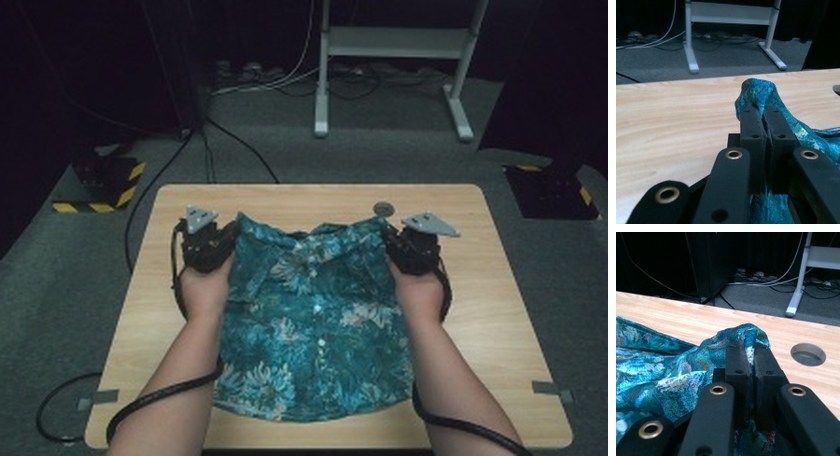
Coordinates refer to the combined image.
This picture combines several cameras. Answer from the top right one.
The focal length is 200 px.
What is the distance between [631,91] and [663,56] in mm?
1390

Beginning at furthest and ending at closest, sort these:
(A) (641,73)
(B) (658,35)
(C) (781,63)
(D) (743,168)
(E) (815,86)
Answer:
(B) (658,35) > (C) (781,63) > (A) (641,73) > (E) (815,86) > (D) (743,168)

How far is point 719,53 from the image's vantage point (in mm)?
1754

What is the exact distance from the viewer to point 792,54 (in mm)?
1930

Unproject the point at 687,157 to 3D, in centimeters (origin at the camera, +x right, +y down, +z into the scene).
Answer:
(-5.0, 5.6, 25.5)

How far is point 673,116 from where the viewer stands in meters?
0.30

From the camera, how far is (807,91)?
395 mm

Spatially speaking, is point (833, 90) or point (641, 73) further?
point (641, 73)

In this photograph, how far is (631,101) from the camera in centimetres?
31.7

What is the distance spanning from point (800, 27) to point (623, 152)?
2.29m

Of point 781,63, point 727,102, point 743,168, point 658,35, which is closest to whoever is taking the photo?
point 743,168

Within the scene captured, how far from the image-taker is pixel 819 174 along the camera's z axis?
59 mm

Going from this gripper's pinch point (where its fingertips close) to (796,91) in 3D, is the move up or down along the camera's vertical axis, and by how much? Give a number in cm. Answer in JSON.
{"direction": "up", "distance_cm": 4.7}

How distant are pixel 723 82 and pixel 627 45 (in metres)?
1.59

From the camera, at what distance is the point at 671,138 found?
274mm

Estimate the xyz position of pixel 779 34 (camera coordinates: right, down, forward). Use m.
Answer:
(0.550, -0.825, 2.114)

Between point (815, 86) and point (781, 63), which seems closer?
point (815, 86)

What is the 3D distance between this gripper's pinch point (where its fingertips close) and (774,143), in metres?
0.04

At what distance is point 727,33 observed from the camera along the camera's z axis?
6.676 feet

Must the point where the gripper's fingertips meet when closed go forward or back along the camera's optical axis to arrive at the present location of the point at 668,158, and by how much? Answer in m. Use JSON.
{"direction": "forward", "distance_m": 0.138}

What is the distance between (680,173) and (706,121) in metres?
0.09

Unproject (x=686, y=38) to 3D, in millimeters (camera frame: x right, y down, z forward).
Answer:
(-326, -580, 1623)

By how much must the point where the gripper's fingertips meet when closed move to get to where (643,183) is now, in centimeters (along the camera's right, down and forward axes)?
(-10.8, 7.0, 11.2)

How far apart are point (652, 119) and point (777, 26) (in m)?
2.06

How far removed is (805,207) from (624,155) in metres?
0.23

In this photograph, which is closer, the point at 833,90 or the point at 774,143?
the point at 774,143

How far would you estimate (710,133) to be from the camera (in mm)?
288
